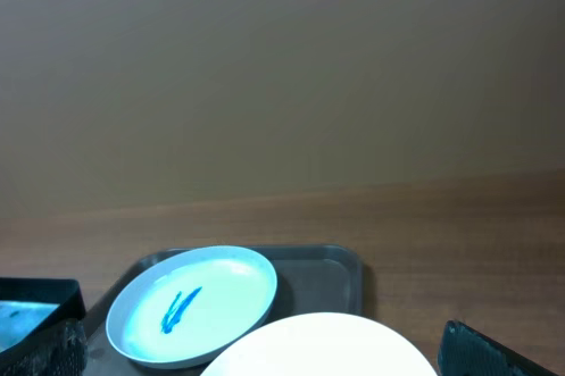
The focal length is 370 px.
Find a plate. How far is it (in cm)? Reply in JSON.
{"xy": [196, 301], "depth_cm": 41.1}
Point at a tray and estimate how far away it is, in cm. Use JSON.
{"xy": [317, 268], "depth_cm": 42.7}
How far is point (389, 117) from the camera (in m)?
0.544
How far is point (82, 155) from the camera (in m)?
0.685
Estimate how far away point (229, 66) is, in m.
0.557
